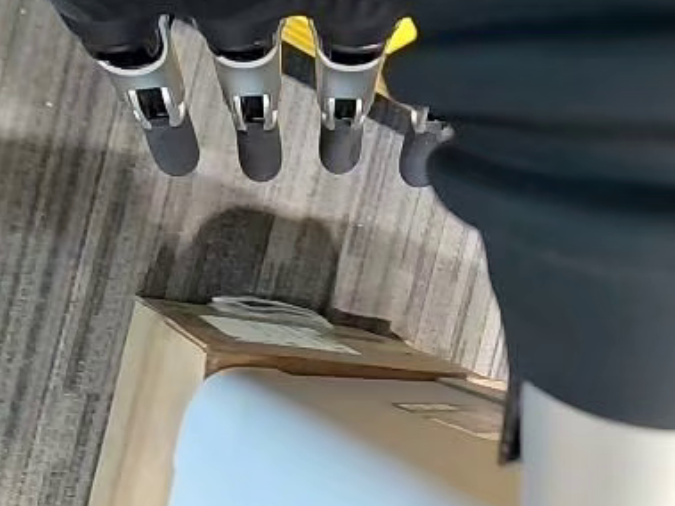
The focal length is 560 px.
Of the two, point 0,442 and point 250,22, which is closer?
point 250,22

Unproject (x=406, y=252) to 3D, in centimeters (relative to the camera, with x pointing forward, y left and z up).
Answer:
(76.7, -9.3, 0.0)

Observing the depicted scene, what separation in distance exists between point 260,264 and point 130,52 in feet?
1.629

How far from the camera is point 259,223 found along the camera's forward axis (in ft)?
2.012

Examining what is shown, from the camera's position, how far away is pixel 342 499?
0.742 feet

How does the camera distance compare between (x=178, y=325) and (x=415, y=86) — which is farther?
(x=178, y=325)

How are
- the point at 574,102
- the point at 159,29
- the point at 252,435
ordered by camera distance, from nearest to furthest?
1. the point at 574,102
2. the point at 159,29
3. the point at 252,435

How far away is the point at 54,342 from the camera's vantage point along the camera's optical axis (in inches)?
19.56

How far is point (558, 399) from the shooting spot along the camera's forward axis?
0.222ft

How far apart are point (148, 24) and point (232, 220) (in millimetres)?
484

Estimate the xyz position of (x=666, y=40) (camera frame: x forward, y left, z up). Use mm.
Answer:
(48, -26, 17)

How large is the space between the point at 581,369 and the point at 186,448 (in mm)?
349

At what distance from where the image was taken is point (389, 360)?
1.692ft

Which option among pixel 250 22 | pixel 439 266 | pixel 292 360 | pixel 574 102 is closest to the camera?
pixel 574 102

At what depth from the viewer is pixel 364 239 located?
715mm

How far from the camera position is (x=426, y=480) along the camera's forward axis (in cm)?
20.1

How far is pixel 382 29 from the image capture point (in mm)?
117

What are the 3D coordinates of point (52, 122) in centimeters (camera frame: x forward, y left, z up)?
(48.2, 25.1, 11.5)

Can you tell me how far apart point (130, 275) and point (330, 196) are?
25.4cm

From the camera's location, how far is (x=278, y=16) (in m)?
0.092

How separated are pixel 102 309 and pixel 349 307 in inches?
12.25

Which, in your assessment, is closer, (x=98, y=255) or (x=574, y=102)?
(x=574, y=102)

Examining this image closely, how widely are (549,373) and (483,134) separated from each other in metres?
0.029
